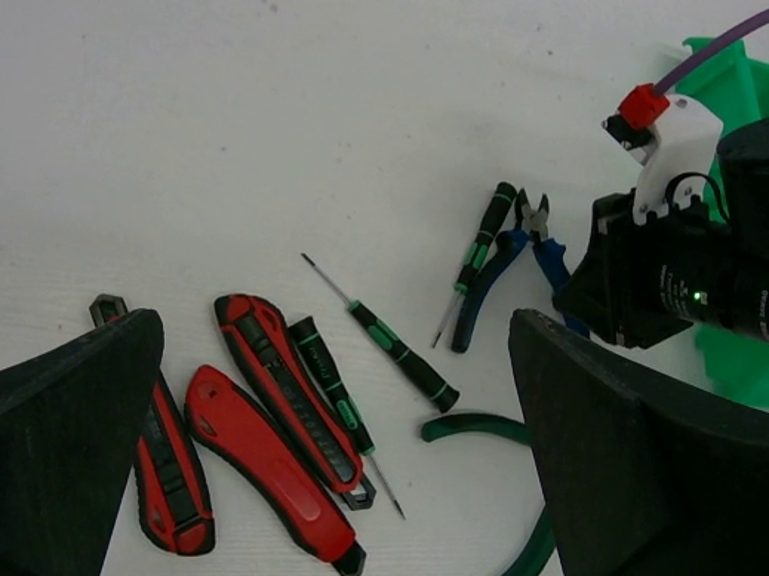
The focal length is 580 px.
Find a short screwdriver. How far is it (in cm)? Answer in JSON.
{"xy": [439, 393], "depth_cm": 38.9}
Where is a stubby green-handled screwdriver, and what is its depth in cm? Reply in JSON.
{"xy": [503, 200], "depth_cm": 45.0}
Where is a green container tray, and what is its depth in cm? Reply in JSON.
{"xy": [743, 89], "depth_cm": 48.8}
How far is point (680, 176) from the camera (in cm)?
32.2
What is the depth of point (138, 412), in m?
0.135
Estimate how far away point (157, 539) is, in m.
0.316
